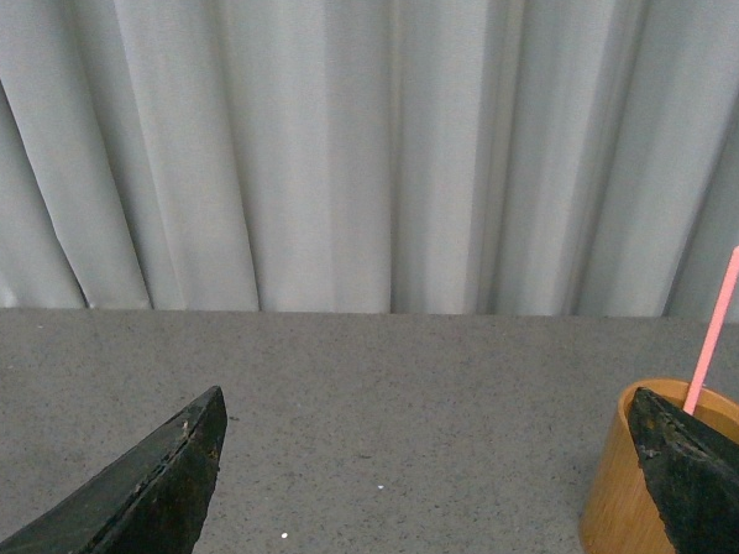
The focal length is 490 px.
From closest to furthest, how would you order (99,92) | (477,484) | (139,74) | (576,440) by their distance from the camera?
(477,484) → (576,440) → (139,74) → (99,92)

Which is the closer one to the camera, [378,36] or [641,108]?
[378,36]

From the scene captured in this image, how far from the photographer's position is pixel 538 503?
1.277ft

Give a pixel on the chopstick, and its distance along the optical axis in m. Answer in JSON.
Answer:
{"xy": [712, 332], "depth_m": 0.314}

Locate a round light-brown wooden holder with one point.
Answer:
(630, 507)

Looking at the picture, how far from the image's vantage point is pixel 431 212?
586mm

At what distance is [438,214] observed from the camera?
1.911ft

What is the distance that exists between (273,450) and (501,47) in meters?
0.447

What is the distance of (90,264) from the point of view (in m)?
0.602

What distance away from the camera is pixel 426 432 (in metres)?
0.456

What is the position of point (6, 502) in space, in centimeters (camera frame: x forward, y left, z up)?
(39.8, 29.6, -18.4)

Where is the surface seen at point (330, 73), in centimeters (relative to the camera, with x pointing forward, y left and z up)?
(48.5, 3.8, 19.9)

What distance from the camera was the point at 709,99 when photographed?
497mm

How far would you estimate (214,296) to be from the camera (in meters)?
0.628

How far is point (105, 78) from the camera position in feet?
1.738

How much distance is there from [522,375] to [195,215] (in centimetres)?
40.4

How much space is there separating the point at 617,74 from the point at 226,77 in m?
0.412

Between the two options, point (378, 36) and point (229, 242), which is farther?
point (229, 242)

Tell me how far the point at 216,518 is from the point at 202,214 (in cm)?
32.6
